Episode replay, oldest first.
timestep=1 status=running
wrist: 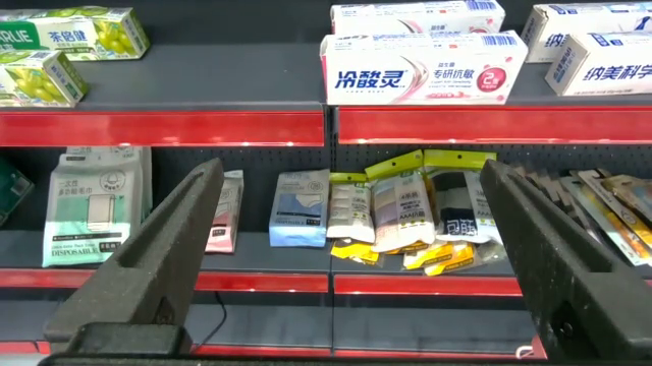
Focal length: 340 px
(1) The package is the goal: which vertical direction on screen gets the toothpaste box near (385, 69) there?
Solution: down
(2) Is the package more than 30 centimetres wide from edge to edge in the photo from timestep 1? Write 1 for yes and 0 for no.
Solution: 0
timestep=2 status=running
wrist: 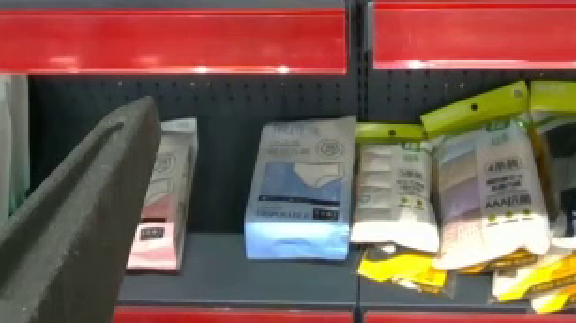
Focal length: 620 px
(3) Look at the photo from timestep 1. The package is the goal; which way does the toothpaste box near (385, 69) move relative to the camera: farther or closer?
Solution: farther
